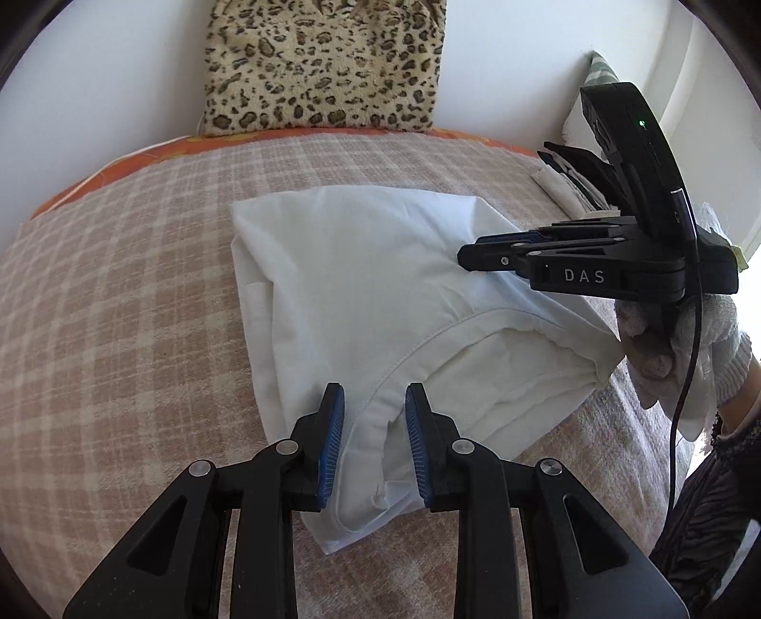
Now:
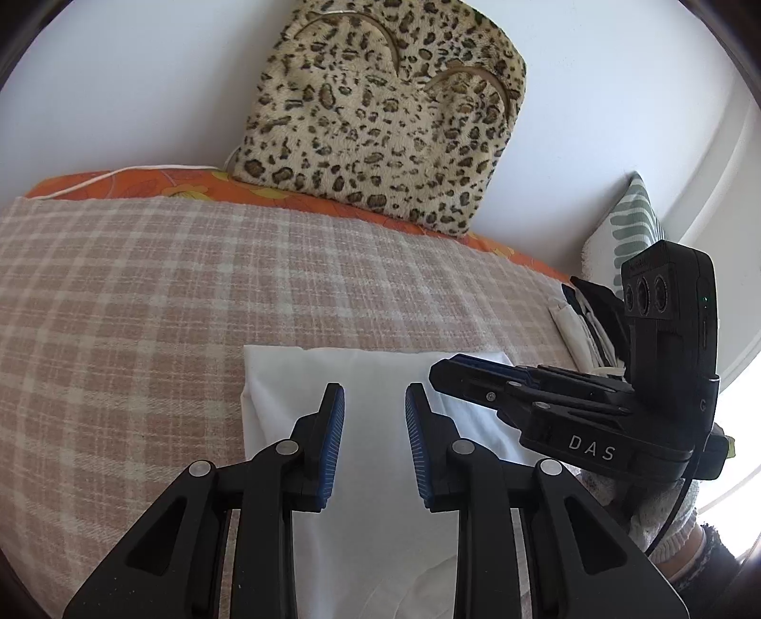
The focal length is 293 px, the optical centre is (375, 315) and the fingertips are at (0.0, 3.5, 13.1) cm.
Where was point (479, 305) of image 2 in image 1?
[451, 172]
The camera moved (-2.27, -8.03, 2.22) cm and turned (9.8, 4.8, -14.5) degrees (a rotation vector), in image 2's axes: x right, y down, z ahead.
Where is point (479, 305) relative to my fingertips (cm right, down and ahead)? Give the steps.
Same point in image 1: (451, 172)
Lens distortion: too large to triangulate
Depth by eye: about 32.6 cm
Right of the camera: about 12.1 cm
Down from the camera: about -1.1 cm
Offset = (right, down, depth) - fingertips = (12.1, -1.1, 32.6) - (0.0, 3.5, 13.1) = (12.1, -4.6, 19.5) cm
Between the fingers? no
